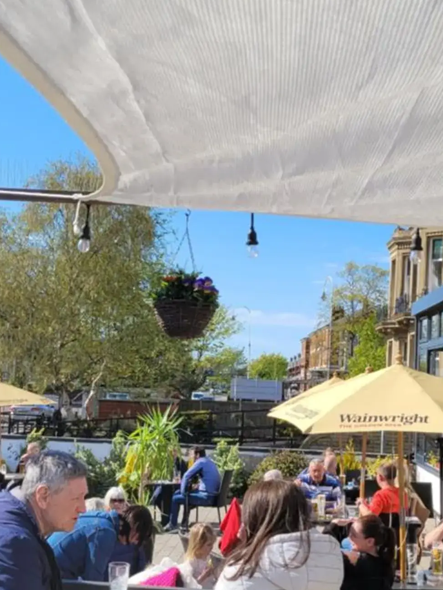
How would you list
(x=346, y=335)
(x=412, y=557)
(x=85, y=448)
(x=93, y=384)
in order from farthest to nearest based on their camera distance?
(x=346, y=335)
(x=93, y=384)
(x=85, y=448)
(x=412, y=557)

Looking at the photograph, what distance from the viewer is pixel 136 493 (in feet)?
41.0

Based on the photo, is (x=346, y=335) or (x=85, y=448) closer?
(x=85, y=448)

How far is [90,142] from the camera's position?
7.86 feet

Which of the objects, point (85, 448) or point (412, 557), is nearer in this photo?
point (412, 557)

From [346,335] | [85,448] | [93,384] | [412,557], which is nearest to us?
[412,557]

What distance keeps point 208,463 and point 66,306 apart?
15.3 metres

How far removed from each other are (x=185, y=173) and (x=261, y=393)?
114ft

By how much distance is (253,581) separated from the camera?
303cm

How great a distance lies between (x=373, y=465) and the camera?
48.7 feet

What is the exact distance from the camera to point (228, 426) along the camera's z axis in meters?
30.9

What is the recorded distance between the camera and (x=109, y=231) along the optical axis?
27.0 m

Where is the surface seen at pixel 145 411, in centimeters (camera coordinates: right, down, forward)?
(-228, 351, 2806)

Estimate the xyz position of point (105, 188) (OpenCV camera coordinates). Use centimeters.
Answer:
(-35, -31, 281)

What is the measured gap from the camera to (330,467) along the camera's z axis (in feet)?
40.5

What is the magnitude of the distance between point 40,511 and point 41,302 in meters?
24.2

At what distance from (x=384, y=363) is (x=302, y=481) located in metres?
31.3

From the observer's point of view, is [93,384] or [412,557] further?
[93,384]

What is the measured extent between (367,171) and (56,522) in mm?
1600

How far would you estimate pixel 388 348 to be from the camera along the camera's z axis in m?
42.7

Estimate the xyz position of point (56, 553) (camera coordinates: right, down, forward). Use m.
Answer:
(-0.95, 1.50, 5.38)

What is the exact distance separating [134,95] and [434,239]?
2553 centimetres

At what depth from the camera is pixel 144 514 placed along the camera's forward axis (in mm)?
5999
